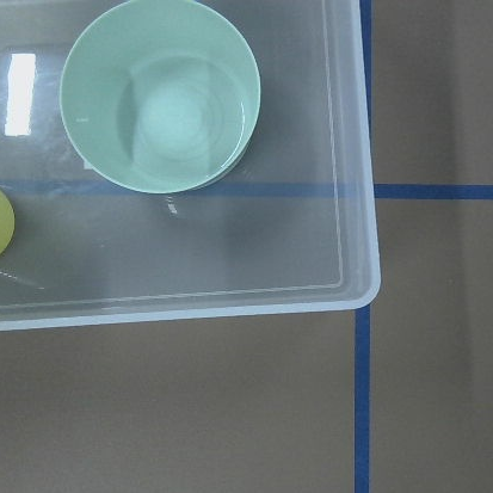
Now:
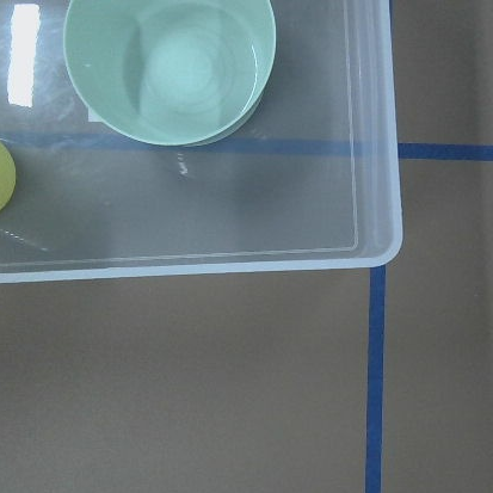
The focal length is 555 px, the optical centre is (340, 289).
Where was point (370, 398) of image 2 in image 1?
[357, 428]
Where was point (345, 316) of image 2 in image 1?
[332, 350]
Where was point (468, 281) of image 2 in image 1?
[449, 314]
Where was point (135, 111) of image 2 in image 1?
[128, 159]
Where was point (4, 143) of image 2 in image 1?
[2, 190]
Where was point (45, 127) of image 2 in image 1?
[43, 174]
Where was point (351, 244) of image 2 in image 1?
[337, 280]
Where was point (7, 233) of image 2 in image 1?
[6, 275]
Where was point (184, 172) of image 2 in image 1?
[175, 213]
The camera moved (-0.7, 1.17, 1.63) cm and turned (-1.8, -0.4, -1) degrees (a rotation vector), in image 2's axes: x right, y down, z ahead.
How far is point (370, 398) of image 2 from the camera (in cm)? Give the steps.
In image 1: (357, 428)
Lens distortion: small
Without the rotation = (357, 428) rotated by (1.8, 0.4, 1) degrees = (358, 410)
Shift in x = 358 - 370 = -12 px
Pixels from centre = 358 - 340 = 18 px
Depth = (focal length · move right - pixels from centre · move ahead) / shift = (555 · (-0.7) - 18 · 1.63) / (-12) = (-388.5 - 29.34) / (-12) = -417.84 / (-12) = 34.8 cm
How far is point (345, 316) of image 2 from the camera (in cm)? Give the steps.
In image 1: (332, 350)
Lens distortion: small
Without the rotation = (332, 350) rotated by (1.8, 0.4, 1) degrees = (335, 332)
Shift in y = 332 - 316 = 16 px
Pixels from centre = 332 - 289 = 43 px
Depth = (focal length · move down - pixels from centre · move ahead) / shift = (555 · 1.17 - 43 · 1.63) / 16 = (649.35 - 70.09) / 16 = 579.26 / 16 = 36.2 cm
